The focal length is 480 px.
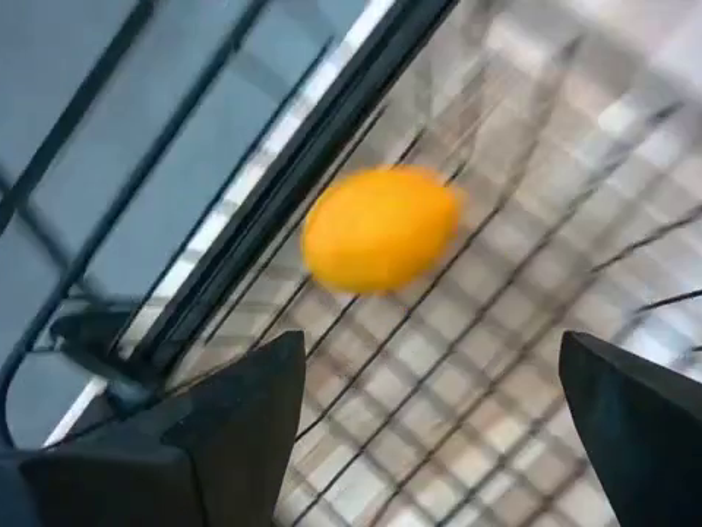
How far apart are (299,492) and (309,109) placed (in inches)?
8.39

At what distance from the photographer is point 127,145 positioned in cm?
136.7

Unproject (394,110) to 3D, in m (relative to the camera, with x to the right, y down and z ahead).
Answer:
(0.024, -0.083, 0.255)

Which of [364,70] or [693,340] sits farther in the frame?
[364,70]

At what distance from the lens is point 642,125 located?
0.214 metres

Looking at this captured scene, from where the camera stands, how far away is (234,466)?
0.072m

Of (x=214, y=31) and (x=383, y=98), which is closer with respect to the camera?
(x=383, y=98)

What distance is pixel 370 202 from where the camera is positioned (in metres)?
0.203

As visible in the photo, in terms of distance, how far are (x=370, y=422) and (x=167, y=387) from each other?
0.418 ft

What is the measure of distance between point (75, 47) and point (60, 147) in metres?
0.297

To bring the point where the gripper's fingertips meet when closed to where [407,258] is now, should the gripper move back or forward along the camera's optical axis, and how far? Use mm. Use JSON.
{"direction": "forward", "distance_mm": 99}

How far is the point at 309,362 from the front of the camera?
0.889 ft

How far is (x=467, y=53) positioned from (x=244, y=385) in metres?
0.224

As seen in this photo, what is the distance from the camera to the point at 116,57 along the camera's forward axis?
1.388 metres

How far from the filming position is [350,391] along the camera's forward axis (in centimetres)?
26.2

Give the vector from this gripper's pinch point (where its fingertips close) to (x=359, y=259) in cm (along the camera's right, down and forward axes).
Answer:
(-1.6, -2.2, 10.0)

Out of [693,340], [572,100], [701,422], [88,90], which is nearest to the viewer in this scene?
[701,422]

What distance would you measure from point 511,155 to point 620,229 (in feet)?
0.210

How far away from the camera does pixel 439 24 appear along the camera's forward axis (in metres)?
0.248

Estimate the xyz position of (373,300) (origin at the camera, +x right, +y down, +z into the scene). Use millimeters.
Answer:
(13, 20, 259)

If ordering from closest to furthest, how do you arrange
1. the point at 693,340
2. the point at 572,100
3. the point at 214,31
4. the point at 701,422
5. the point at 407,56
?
the point at 701,422, the point at 693,340, the point at 572,100, the point at 407,56, the point at 214,31

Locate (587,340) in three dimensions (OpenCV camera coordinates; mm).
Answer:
(50, 16, 95)

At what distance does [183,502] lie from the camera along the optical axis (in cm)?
5.9

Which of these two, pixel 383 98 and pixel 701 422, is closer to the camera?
pixel 701 422

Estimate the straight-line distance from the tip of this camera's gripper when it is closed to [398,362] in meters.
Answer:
0.149

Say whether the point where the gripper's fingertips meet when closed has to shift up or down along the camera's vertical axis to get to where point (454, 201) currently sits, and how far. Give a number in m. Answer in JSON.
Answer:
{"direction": "up", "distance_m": 0.048}
